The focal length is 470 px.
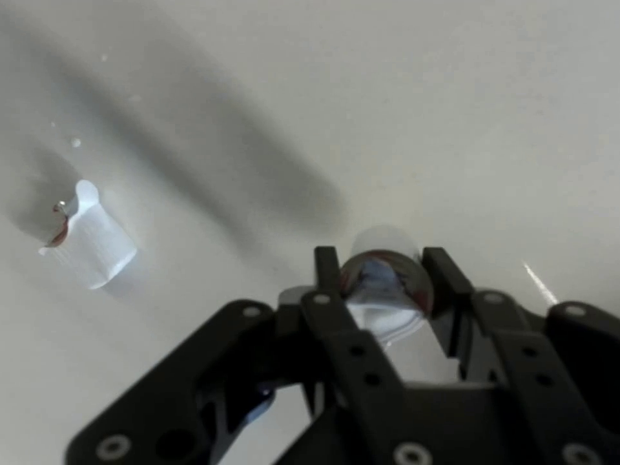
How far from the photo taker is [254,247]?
0.213m

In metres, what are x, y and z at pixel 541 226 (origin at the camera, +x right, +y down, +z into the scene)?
(0.094, -0.003, 0.197)

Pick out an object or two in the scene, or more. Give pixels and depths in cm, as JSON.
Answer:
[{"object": "tipped white cup", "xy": [93, 241], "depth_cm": 19.7}, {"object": "smooth white countertop", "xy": [520, 130], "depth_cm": 18.0}, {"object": "small round white cup", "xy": [385, 283], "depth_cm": 15.5}]

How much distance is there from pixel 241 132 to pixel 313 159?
3.1 centimetres

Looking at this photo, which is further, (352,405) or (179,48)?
(179,48)

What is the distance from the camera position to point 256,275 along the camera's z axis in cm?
21.9

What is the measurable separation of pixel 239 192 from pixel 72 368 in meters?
0.149

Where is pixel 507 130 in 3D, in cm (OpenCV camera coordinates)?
(7.4, -3.8, 18.1)

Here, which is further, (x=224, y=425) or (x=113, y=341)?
(x=113, y=341)

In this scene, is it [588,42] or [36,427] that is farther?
[36,427]

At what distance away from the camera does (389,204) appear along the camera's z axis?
19.8 cm

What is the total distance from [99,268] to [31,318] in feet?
0.249

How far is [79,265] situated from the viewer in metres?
0.201

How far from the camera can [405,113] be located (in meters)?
0.181

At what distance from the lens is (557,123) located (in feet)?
0.586

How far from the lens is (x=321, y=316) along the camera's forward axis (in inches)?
4.63

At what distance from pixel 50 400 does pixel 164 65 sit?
21.0 cm

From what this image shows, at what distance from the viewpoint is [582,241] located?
7.84 inches
